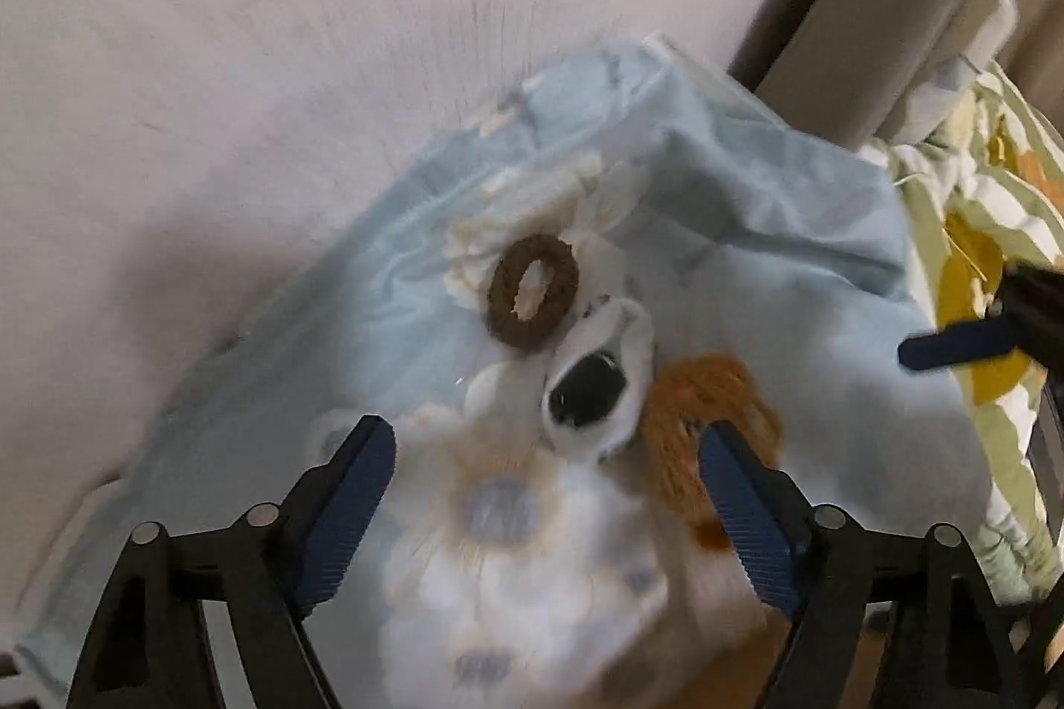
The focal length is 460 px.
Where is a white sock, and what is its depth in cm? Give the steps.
Location: (598, 380)
Edges: (550, 364), (645, 393)
Span in pixels = sqrt((645 - 550)^2 + (393 - 364)^2) = 99 px
Physical span: about 3.6 cm
Depth = focal length * physical span / span in pixels = 460 * 3.6 / 99 = 16.7 cm
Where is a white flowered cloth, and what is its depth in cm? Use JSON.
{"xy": [533, 562], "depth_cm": 14.1}
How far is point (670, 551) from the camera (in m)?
0.14
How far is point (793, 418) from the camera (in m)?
0.14
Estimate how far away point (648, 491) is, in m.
0.15
